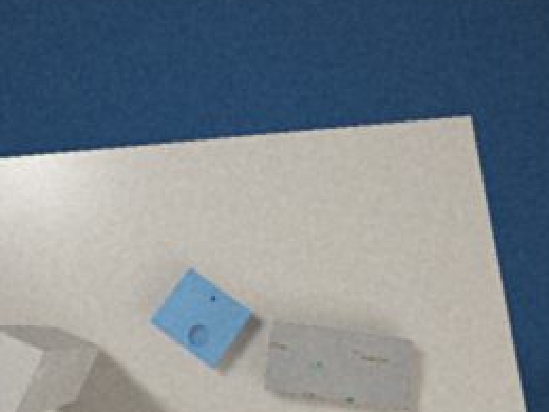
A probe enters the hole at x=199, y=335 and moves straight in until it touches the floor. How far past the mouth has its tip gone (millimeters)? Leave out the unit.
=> 4
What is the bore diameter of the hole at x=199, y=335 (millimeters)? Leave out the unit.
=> 18
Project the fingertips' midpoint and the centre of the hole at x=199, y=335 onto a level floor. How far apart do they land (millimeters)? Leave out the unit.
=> 55
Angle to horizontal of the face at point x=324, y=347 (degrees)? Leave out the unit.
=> 0
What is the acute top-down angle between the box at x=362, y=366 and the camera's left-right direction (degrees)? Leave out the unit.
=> 8
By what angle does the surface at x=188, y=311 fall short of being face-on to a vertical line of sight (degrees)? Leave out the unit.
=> 0
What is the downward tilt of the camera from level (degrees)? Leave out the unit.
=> 75
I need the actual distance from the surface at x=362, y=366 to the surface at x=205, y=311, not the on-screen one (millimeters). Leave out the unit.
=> 136
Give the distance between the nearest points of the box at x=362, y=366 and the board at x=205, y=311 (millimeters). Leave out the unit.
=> 18
